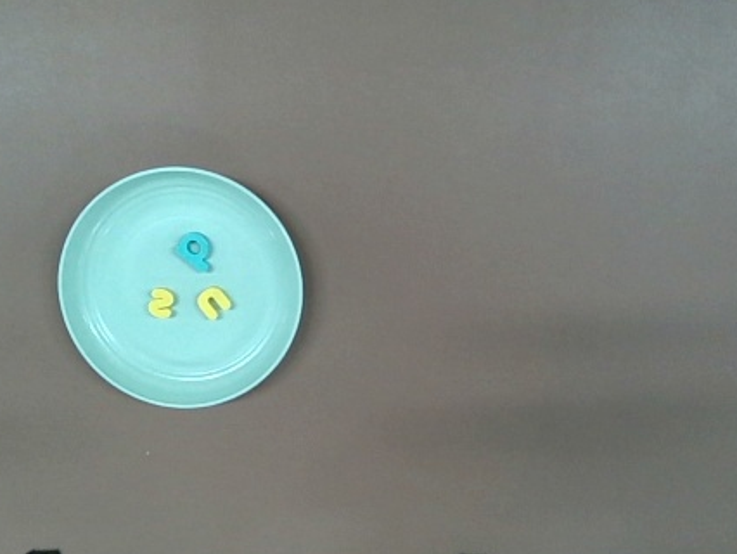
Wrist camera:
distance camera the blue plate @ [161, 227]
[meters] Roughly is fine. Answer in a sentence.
The camera is 0.55 m from the blue plate @ [161, 227].
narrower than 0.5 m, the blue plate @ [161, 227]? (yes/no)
yes
